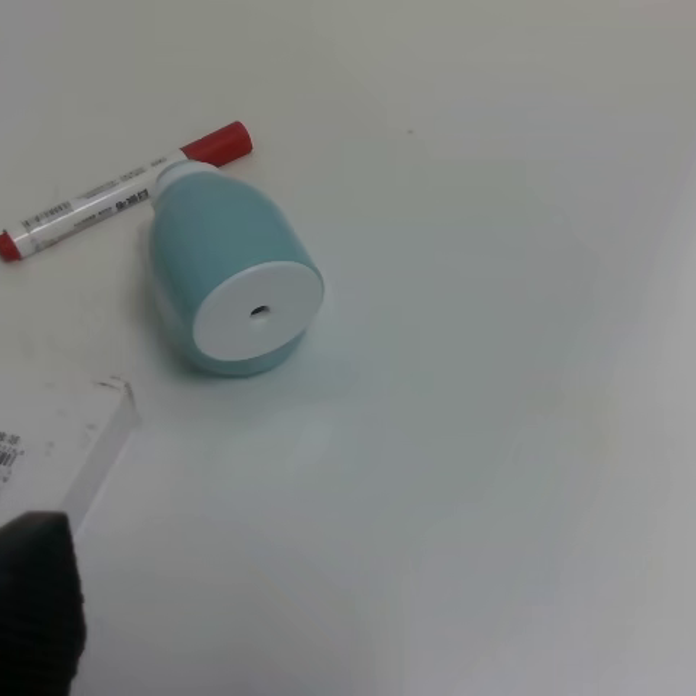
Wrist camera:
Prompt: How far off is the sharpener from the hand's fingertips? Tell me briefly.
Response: The fingertips are 0.265 m from the sharpener.

